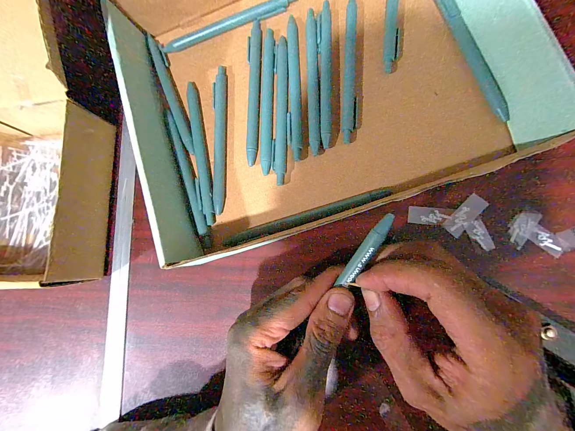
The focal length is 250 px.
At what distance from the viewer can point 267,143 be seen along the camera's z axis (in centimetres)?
22.8

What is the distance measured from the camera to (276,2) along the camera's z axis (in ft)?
0.808

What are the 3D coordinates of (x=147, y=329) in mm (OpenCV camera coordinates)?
(-131, 107, 232)

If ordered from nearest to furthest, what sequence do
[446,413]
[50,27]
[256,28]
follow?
1. [446,413]
2. [50,27]
3. [256,28]

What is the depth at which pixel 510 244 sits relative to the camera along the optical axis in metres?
0.198

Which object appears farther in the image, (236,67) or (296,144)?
(236,67)

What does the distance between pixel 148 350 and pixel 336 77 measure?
12.07 inches

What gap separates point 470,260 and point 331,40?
230mm

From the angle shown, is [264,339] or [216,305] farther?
[216,305]

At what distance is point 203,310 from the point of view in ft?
0.753

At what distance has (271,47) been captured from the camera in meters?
0.240

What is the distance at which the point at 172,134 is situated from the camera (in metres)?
0.238

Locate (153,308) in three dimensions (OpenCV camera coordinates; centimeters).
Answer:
(-12.7, 8.8, 23.5)

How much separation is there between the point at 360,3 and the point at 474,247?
248 mm

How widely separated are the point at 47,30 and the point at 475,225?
365 millimetres

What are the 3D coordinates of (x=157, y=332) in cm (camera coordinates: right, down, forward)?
(-12.1, 10.9, 23.1)

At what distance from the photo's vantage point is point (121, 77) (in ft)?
0.683

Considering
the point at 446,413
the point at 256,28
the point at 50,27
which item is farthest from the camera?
the point at 256,28

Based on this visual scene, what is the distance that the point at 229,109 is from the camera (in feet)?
0.802

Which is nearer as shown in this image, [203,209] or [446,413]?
[446,413]

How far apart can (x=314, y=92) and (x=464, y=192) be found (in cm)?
15.7

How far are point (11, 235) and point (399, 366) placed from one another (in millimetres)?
379

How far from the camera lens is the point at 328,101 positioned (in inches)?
8.95
